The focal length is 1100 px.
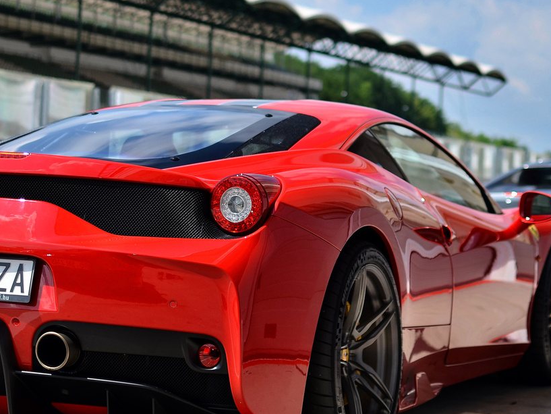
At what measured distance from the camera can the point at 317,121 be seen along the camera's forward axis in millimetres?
4121

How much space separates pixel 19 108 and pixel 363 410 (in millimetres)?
23366

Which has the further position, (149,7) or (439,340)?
(149,7)

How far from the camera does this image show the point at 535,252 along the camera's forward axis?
561 centimetres

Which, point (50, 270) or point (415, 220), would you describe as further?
point (415, 220)

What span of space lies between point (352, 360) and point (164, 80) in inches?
2447

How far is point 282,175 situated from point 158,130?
842 millimetres

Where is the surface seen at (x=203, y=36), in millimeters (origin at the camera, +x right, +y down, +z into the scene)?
(-4471, -10539, 67715)

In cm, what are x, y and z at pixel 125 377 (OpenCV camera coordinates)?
(-43, 49, 317)

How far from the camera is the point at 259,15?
4621 centimetres

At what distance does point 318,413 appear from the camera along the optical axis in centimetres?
342

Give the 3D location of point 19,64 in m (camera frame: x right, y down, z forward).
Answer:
(-12.39, -6.88, 52.56)

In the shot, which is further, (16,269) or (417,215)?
(417,215)

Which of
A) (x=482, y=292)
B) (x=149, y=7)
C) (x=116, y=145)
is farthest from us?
(x=149, y=7)

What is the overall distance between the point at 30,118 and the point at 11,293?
77.9 ft

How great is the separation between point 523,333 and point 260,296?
2.69m

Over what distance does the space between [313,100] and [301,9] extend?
43.2m

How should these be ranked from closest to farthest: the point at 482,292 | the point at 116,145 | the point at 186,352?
the point at 186,352 < the point at 116,145 < the point at 482,292

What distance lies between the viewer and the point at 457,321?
455 cm

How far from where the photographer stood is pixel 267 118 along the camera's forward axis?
4.09m

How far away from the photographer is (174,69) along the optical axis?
66597 mm

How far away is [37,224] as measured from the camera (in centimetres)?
322

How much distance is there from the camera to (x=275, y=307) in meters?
3.20
